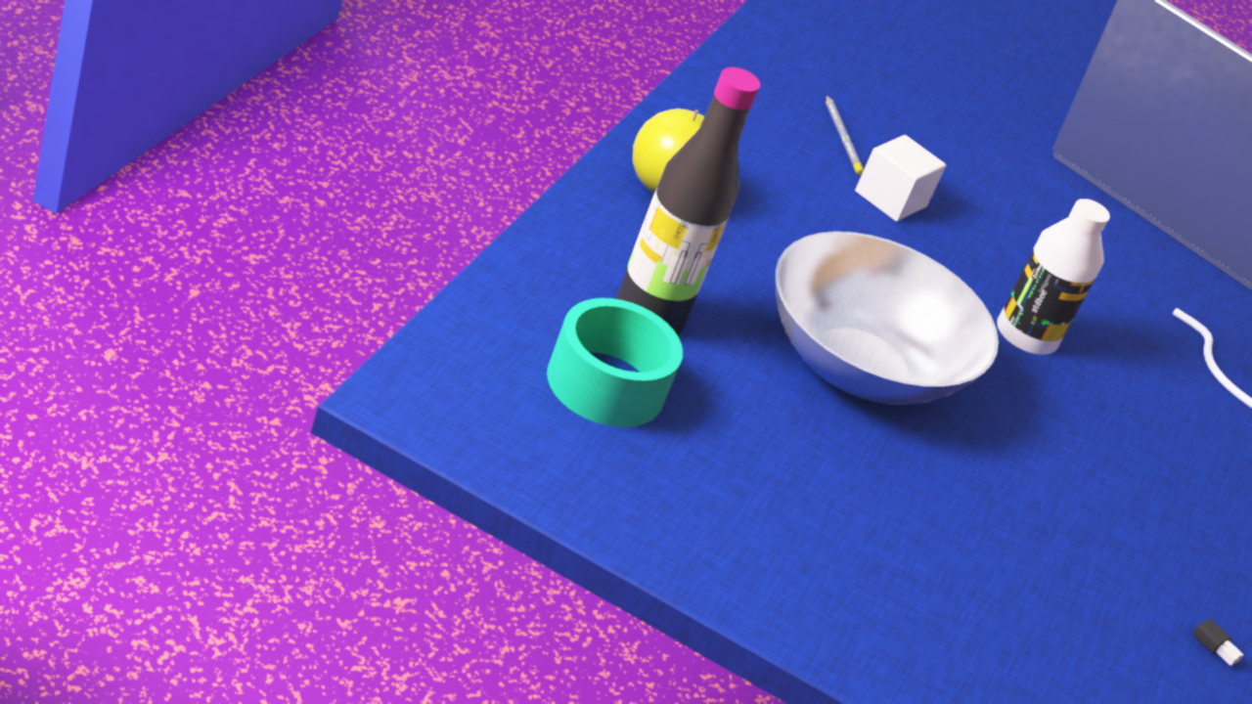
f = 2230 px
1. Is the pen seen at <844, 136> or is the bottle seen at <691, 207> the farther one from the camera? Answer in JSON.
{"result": "pen"}
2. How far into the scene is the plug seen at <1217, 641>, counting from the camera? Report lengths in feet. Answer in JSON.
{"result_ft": 5.5}
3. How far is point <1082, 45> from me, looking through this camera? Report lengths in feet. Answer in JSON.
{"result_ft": 7.8}
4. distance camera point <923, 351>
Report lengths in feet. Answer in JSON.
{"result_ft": 6.1}
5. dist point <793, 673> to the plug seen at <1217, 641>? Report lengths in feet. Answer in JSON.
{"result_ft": 1.2}
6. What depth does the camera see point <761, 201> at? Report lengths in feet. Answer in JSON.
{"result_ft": 6.5}
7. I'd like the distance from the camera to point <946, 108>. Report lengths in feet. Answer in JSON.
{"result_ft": 7.2}
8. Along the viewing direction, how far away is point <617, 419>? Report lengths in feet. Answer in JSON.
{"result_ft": 5.5}
